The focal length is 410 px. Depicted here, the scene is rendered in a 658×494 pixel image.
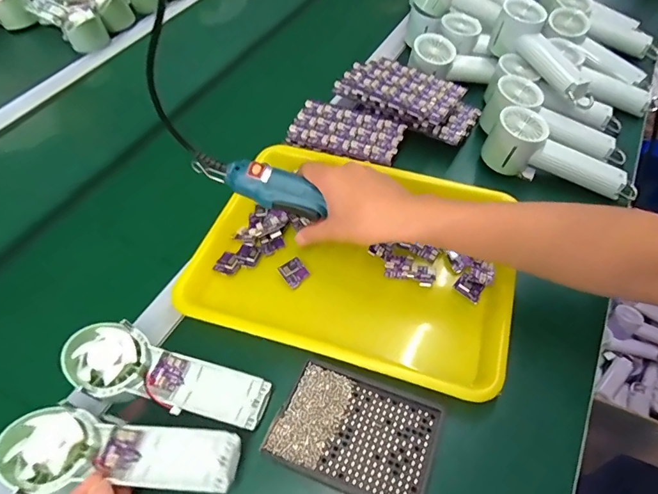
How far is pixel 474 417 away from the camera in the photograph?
15.49 inches

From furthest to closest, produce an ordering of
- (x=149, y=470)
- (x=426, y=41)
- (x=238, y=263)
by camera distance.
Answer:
(x=426, y=41), (x=238, y=263), (x=149, y=470)

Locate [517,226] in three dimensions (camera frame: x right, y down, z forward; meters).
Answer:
(0.172, -0.019, 0.361)

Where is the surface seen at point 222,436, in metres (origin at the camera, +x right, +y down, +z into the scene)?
(-0.086, 0.155, 0.346)

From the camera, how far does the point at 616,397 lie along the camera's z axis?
87.0 cm

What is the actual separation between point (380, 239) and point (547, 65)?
0.369m

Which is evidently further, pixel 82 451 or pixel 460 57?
pixel 460 57

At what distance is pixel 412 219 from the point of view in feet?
1.242

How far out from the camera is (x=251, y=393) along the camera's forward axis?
377 mm

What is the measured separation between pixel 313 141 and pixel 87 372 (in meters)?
0.350

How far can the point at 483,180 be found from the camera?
54.4 cm

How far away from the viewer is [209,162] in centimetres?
42.8

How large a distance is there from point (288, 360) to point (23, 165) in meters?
0.522

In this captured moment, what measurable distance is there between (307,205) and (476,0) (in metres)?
0.468

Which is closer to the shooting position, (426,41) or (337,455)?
(337,455)

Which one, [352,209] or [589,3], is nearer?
[352,209]

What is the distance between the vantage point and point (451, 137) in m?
0.525

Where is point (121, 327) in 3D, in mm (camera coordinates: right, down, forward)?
(-188, 73, 395)

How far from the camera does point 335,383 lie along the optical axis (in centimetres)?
37.7

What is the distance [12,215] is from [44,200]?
0.047 metres

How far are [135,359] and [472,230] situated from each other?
32.7 centimetres

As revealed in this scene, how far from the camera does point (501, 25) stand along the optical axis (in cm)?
56.2

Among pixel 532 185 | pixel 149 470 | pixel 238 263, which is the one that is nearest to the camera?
pixel 149 470
